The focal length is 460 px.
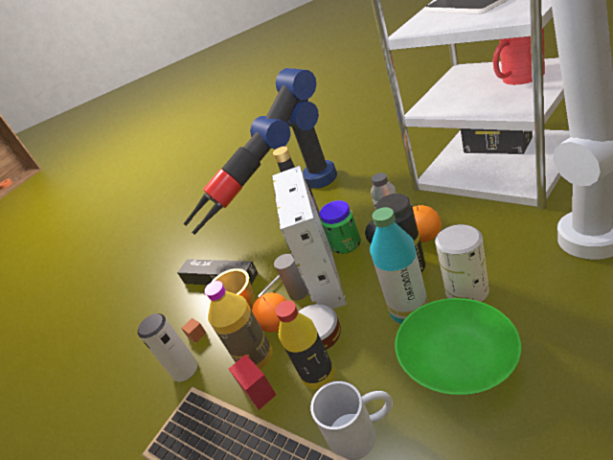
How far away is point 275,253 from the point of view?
40.39 inches

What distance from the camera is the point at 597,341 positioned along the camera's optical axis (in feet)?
2.14

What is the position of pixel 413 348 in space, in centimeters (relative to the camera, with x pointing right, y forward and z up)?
(16.1, 71.2, -18.0)

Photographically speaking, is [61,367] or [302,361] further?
[61,367]

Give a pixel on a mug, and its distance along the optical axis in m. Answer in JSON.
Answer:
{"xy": [341, 410], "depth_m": 0.662}

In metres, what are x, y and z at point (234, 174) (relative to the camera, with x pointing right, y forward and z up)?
(-0.163, 1.015, 0.124)

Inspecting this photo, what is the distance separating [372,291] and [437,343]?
0.16 meters

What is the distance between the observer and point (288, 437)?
0.66m

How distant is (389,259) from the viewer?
2.237 ft

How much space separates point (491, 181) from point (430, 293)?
1.003ft

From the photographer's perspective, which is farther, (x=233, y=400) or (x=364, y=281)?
(x=364, y=281)

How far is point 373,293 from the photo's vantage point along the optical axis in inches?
33.17

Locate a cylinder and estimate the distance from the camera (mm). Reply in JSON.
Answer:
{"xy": [290, 277], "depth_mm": 851}

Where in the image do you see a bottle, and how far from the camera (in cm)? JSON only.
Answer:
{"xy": [304, 346], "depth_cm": 66.2}

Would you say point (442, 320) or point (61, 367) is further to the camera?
point (61, 367)

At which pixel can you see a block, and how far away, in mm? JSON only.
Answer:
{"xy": [252, 381], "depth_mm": 697}

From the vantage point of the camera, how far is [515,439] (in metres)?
0.58

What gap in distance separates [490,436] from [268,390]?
31.6cm

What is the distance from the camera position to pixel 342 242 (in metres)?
0.93

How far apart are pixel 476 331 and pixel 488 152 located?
478 mm

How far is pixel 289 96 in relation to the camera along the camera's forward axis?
3.421 ft
